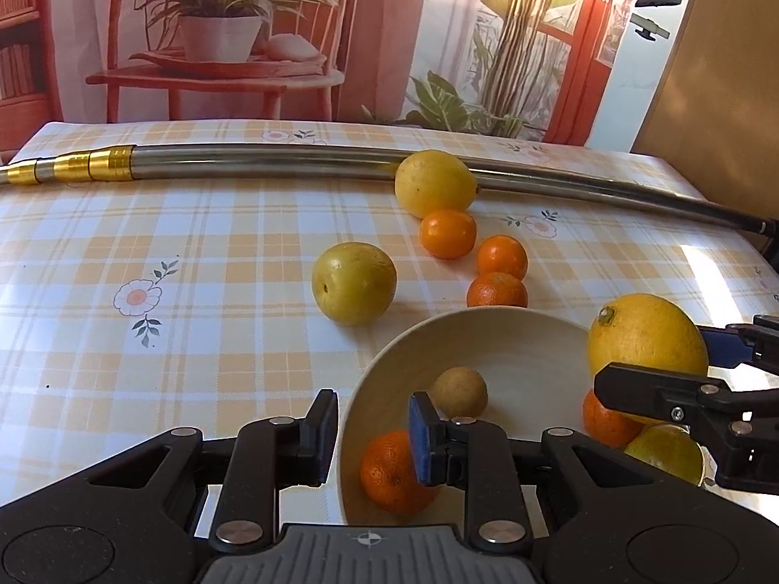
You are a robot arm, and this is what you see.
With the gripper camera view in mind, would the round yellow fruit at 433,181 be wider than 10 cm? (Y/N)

N

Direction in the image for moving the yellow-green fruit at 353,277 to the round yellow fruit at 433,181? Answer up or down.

up

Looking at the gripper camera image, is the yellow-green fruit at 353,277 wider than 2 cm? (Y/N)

Y

